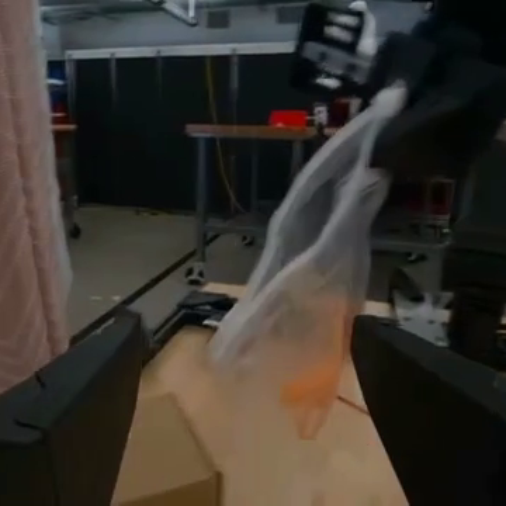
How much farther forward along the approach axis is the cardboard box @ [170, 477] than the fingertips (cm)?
12.2 cm

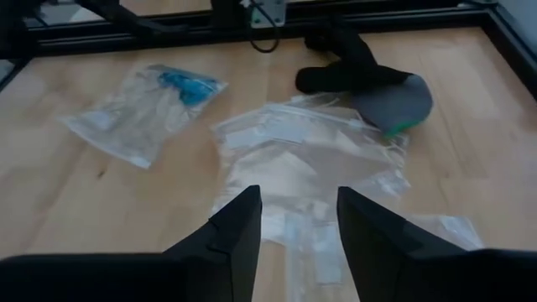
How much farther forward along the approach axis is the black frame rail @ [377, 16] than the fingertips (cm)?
34.3 cm

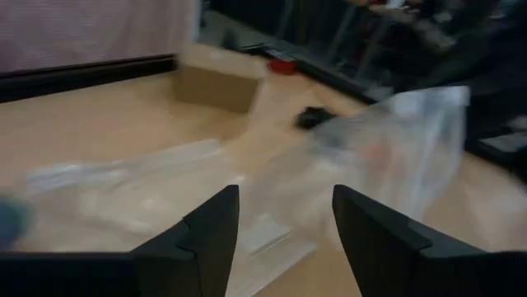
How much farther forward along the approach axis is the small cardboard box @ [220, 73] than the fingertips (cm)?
25.3 cm

